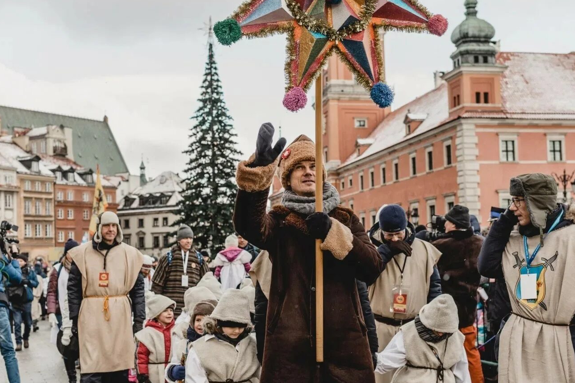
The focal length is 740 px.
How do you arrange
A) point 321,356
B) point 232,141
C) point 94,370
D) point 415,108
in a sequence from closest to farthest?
point 321,356, point 94,370, point 232,141, point 415,108

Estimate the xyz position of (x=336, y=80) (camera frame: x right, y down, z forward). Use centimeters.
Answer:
(490, -1120, 7515)

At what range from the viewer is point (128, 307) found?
8.09 m

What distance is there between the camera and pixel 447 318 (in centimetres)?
560

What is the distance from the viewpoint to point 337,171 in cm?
7334

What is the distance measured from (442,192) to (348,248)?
47378mm

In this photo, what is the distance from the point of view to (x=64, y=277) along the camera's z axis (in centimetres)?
1217

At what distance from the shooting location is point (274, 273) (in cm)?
429

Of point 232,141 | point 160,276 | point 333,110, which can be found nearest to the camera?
point 160,276

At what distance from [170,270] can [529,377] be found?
6.30 metres

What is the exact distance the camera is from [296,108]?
4410mm

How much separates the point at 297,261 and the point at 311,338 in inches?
17.2

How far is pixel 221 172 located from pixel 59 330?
26.2 m

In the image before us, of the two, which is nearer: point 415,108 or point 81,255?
point 81,255

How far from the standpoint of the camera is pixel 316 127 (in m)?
4.07

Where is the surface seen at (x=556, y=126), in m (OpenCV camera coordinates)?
(17.47, -4.25, 48.44)

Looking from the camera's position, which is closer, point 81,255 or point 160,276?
point 81,255

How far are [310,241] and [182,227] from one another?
6362 millimetres

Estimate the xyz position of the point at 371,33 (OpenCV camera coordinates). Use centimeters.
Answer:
(54, -101, 476)

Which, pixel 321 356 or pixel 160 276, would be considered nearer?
pixel 321 356

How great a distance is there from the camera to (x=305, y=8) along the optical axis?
4618 mm

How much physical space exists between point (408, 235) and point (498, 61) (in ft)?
159

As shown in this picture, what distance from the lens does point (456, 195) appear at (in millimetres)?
48406
